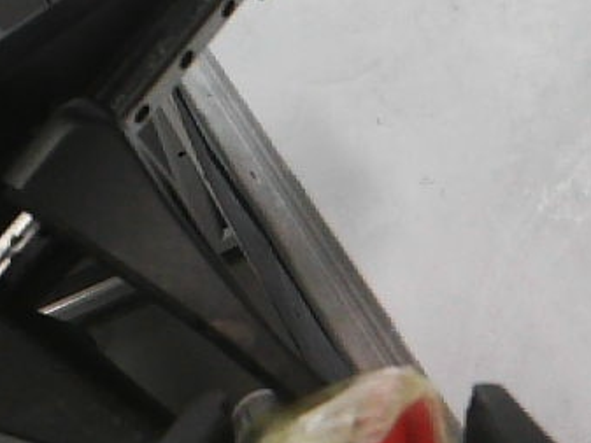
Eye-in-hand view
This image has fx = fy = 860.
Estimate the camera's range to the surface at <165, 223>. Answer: 6 inches
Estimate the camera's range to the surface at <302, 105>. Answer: 12 inches
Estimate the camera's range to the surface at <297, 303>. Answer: 11 inches
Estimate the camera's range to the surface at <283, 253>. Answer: 12 inches
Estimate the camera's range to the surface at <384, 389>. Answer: 4 inches
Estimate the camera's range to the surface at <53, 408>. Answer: 6 inches
